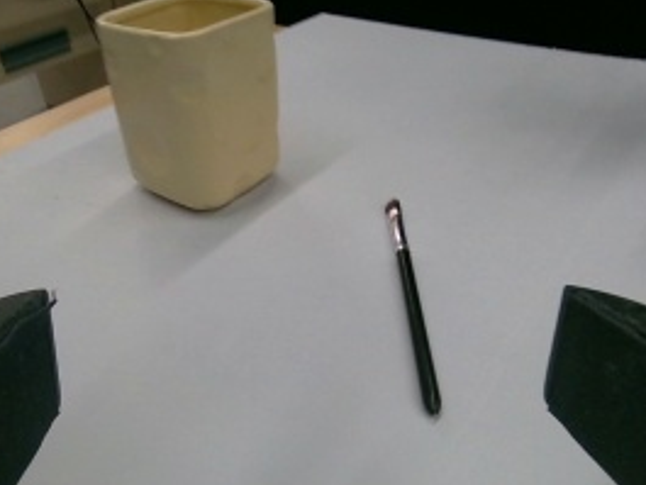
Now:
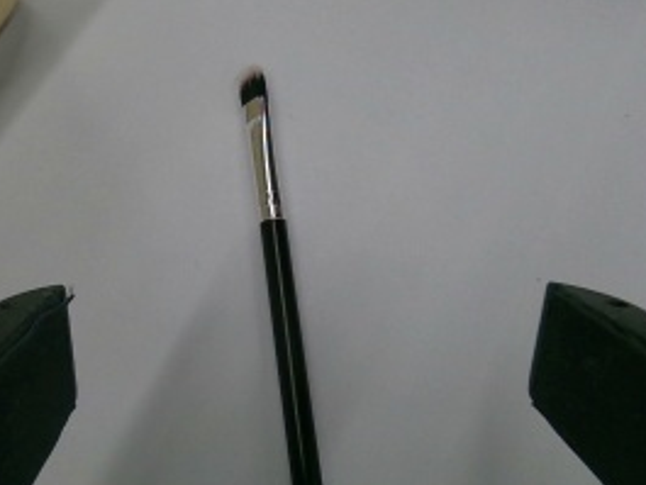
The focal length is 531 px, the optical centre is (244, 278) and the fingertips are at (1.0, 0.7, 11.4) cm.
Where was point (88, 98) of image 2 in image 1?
[306, 206]
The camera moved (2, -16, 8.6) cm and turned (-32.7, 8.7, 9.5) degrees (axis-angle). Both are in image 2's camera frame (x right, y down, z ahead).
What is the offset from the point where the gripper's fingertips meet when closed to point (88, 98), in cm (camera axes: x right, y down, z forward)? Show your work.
In image 1: (306, 206)
Lens distortion: small
With the camera's turn undone = (306, 206) rotated by (32.7, -8.7, -9.5) degrees = (182, -178)
Shift in y = -178 − 98 = -276 px
Pixels from centre = -178 − 278 = -456 px
Depth = (focal length × move down − pixels from centre × move ahead) ÷ shift = (531 × (-16) − (-456) × 8.6) ÷ (-276) = (-8496 − (-3921.6)) ÷ (-276) = -4574.4 ÷ (-276) = 16.6 cm
Right of the camera = (x − centre x) × depth ÷ focal length = (88 − 244) × 16.6 ÷ 531 = -4.9 cm
Down from the camera = (y − centre y) × depth ÷ focal length = (98 − 278) × 16.6 ÷ 531 = -5.6 cm
Offset = (right, down, depth) − fingertips = (-4.9, -5.6, 16.6) − (1.0, 0.7, 11.4) = (-5.9, -6.3, 5.2) cm
If I closed now, would that point be between the fingertips? no
